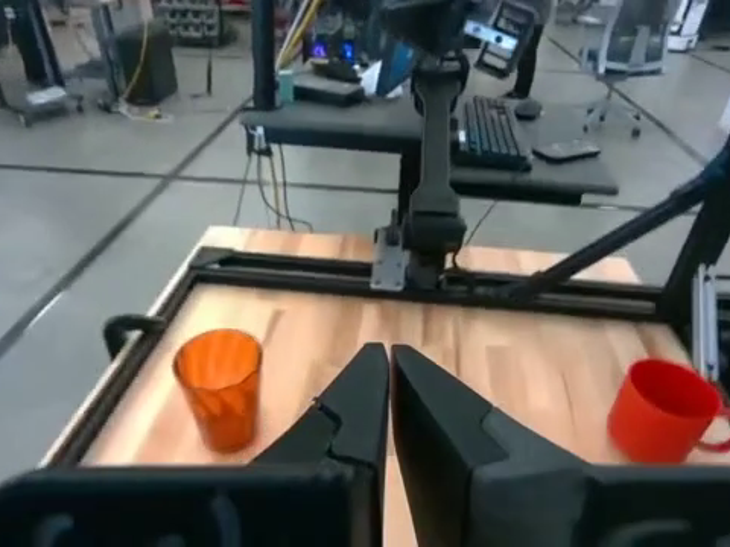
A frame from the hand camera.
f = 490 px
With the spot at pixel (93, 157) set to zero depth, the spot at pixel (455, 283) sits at -8.8 ft.
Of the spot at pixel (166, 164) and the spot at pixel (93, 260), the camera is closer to the spot at pixel (93, 260).
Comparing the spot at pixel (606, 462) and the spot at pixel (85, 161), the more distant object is the spot at pixel (85, 161).
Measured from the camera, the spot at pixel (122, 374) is 2.0 ft away.
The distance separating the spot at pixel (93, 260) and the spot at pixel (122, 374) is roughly 7.0 ft.
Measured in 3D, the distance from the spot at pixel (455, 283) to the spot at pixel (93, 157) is 11.5 ft.
